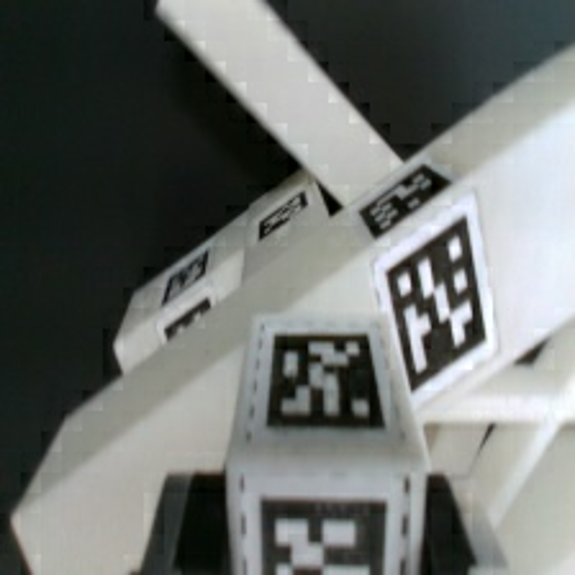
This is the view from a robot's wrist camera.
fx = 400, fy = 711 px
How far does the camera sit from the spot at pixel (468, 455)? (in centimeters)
13.0

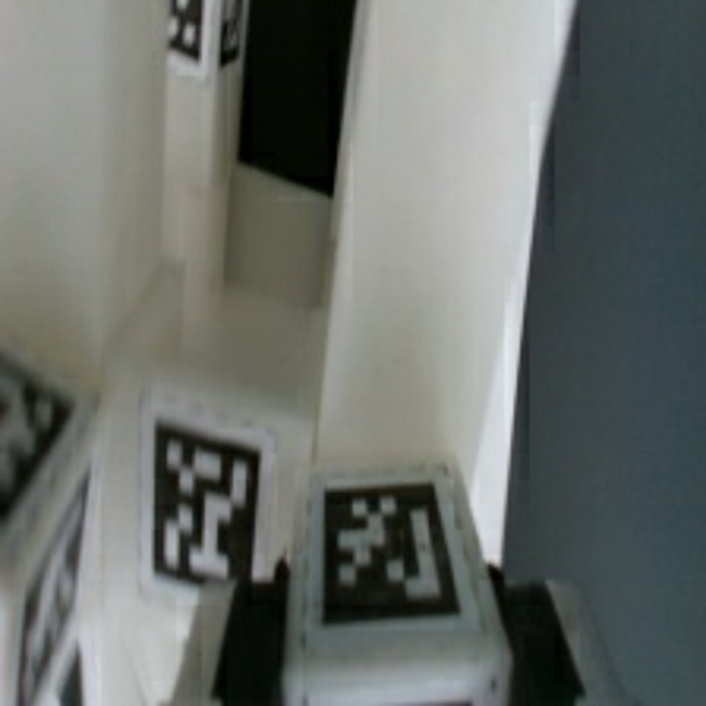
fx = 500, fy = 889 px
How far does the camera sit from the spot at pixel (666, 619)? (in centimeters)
22.7

